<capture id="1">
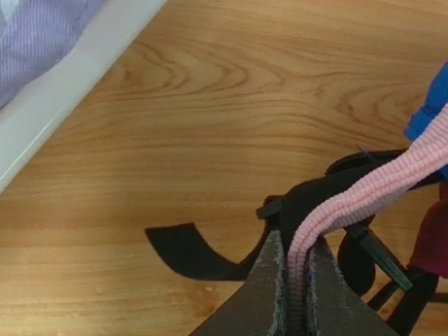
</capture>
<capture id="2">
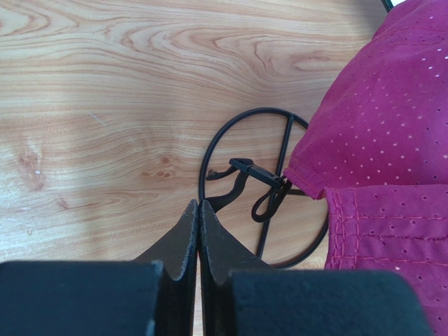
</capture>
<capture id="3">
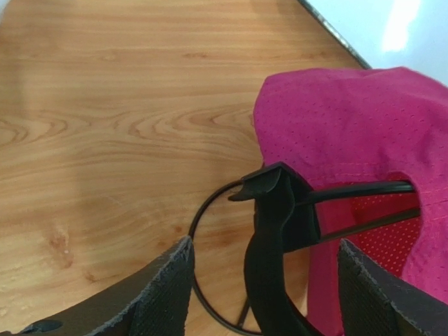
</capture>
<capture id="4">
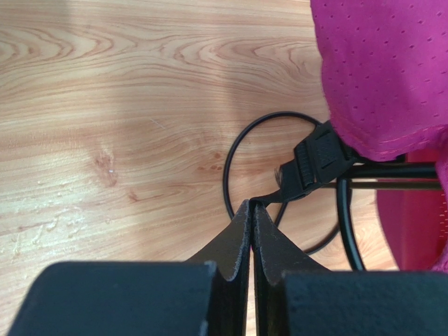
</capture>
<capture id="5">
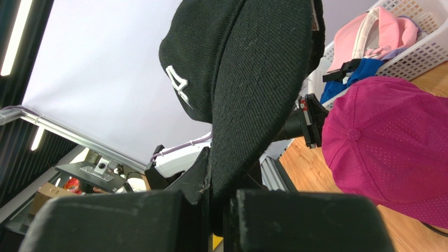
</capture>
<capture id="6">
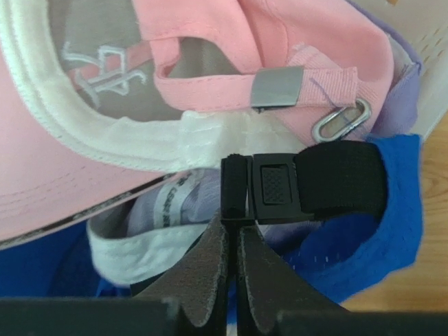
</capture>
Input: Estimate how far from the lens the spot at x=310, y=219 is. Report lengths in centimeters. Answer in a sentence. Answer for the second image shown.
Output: Measured from the camera, the spot at x=310, y=219 is 29.3 cm away.
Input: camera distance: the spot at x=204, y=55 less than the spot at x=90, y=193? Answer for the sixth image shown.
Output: No.
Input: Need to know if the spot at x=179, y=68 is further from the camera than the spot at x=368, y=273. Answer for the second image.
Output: Yes.
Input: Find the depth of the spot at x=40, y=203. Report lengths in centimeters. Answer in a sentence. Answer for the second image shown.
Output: The camera depth at the spot at x=40, y=203 is 18.9 cm.
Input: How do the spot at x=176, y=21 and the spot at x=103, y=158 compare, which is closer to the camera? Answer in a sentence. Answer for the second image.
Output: Measured from the camera, the closer of the spot at x=176, y=21 and the spot at x=103, y=158 is the spot at x=103, y=158.
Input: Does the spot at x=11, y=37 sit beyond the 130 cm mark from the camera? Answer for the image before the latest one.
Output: Yes.
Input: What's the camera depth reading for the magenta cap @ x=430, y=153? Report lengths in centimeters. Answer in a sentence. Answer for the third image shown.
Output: The z-distance from the camera to the magenta cap @ x=430, y=153 is 15.0 cm.
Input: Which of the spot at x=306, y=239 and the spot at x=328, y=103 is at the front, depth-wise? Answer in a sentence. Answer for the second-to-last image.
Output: Of the spot at x=306, y=239 and the spot at x=328, y=103, the lower depth value goes to the spot at x=306, y=239.
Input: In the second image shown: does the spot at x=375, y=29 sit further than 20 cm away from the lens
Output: Yes.
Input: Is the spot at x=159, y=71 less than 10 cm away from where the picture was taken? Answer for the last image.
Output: No.
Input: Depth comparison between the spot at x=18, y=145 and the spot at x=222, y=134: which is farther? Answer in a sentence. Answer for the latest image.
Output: Given the spot at x=18, y=145 and the spot at x=222, y=134, the farther one from the lens is the spot at x=18, y=145.
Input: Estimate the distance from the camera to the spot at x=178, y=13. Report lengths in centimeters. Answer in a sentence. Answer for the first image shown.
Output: Measured from the camera, the spot at x=178, y=13 is 30.8 cm away.
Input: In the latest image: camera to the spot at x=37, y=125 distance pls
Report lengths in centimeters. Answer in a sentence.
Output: Relative to the camera, the spot at x=37, y=125 sits at a depth of 23.7 cm.
